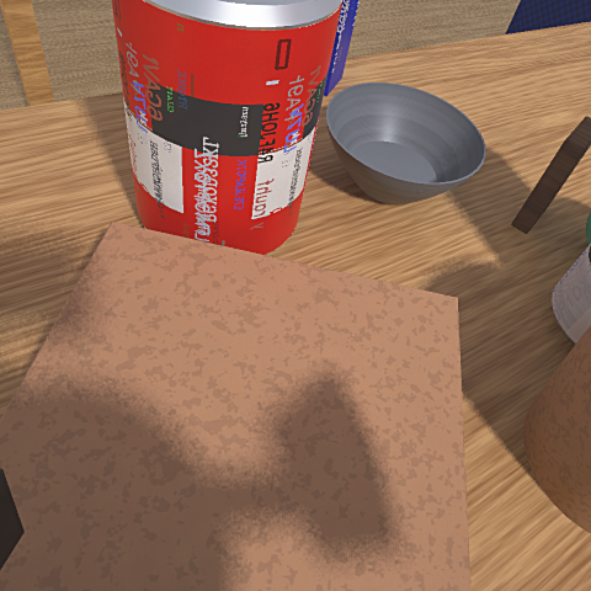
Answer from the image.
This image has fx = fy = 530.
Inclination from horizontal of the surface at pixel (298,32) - 89 degrees
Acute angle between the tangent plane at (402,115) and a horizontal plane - 57 degrees
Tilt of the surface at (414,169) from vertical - 90 degrees
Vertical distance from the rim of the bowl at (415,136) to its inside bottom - 2.6 cm
